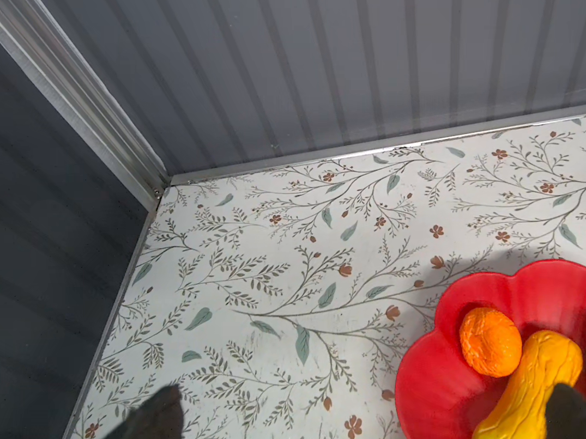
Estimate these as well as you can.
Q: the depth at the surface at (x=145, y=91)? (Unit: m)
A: around 0.547 m
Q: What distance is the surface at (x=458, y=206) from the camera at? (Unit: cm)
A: around 42.5 cm
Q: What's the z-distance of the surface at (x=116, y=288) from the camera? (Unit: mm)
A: around 582 mm
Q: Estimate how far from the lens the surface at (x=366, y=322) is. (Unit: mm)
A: around 384 mm
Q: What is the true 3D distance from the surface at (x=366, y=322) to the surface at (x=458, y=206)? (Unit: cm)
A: around 17.6 cm
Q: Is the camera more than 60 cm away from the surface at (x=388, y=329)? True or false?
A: false
